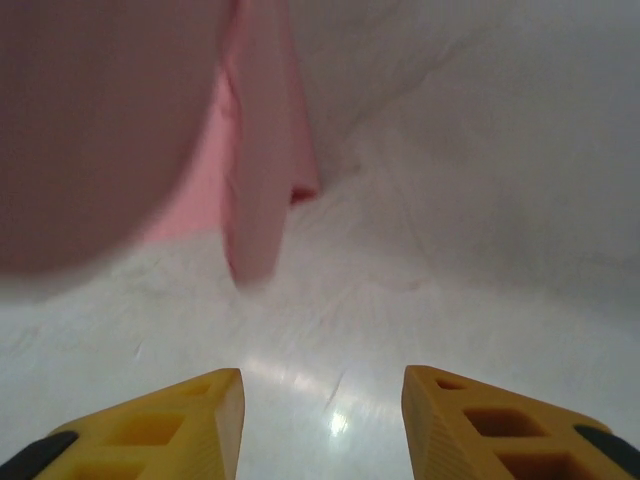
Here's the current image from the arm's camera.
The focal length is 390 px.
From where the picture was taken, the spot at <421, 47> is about 6 in away.
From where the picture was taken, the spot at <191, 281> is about 8 in away.
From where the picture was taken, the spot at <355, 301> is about 7 in away.
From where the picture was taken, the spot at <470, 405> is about 3 in away.
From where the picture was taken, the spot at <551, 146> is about 6 in away.
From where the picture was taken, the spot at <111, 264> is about 9 in away.
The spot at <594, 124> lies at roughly 5 in from the camera.
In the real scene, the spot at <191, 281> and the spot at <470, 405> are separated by 6 in, point to point.
